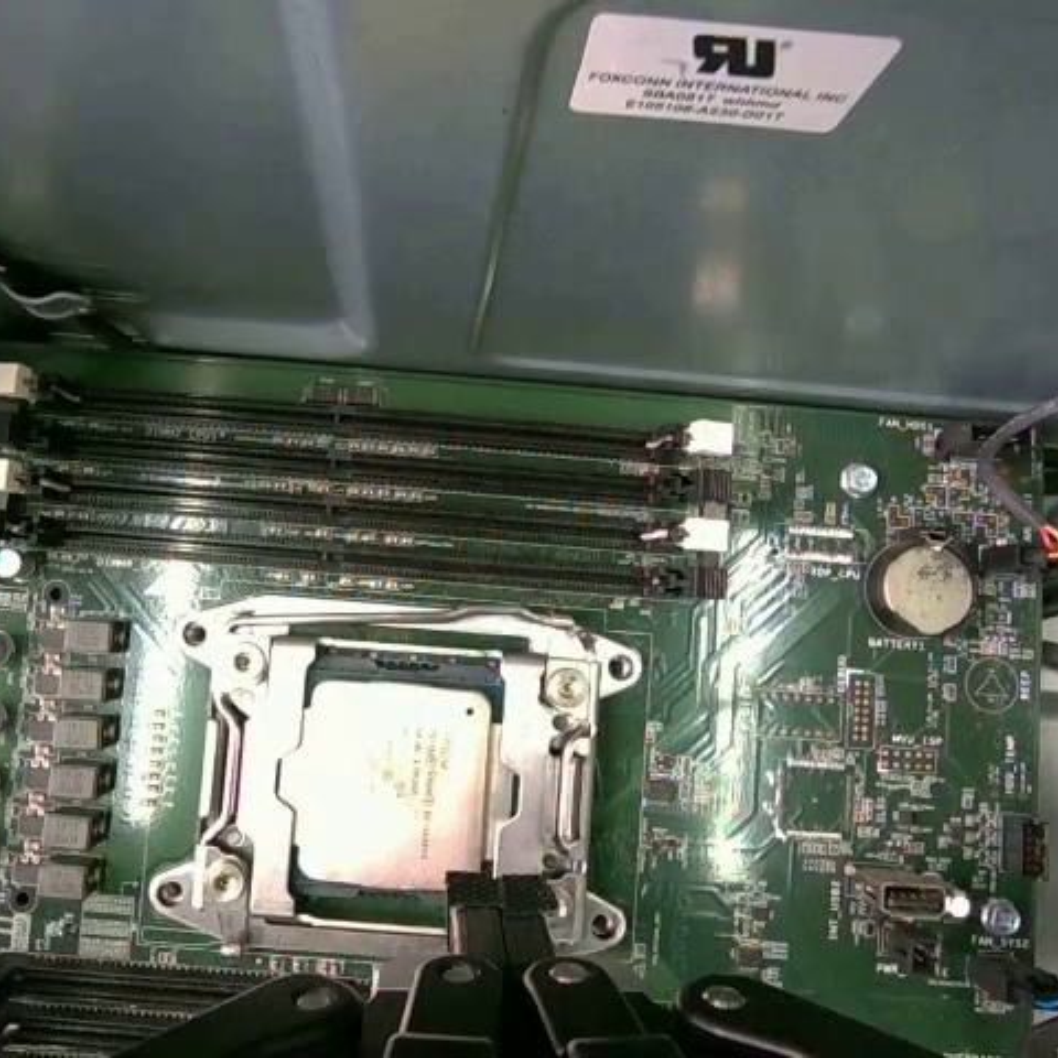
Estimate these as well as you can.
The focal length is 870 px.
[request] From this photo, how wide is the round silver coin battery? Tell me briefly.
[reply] About 1.0in across.
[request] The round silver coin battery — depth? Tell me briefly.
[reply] Around 7.5in.
